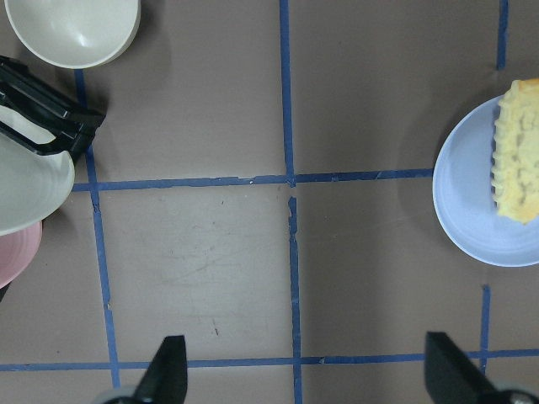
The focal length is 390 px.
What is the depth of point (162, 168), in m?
0.471
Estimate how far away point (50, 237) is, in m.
0.488
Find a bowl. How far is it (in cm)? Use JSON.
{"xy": [73, 34], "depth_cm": 44.0}
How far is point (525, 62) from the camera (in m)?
0.443
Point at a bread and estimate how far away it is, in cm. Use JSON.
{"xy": [515, 156], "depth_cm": 43.2}
